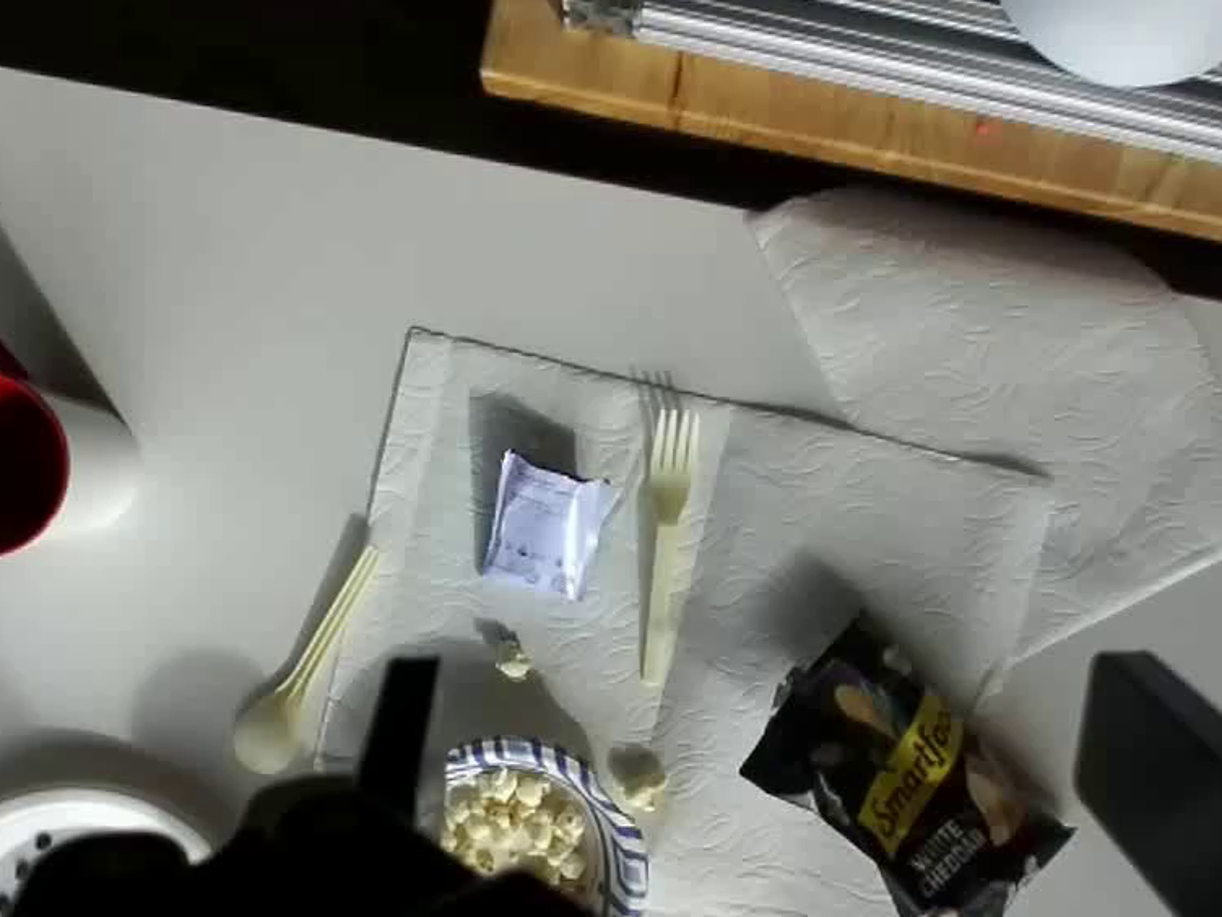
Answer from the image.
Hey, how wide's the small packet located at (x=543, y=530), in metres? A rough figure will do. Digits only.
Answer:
0.06
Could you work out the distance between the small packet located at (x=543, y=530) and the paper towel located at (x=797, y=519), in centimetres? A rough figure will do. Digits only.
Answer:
14
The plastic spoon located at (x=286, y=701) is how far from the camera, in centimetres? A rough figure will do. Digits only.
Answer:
67
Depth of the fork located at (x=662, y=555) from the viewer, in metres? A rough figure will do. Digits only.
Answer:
0.65
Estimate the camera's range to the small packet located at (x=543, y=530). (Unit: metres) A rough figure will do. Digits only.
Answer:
0.65
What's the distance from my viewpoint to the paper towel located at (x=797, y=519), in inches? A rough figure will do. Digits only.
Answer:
26
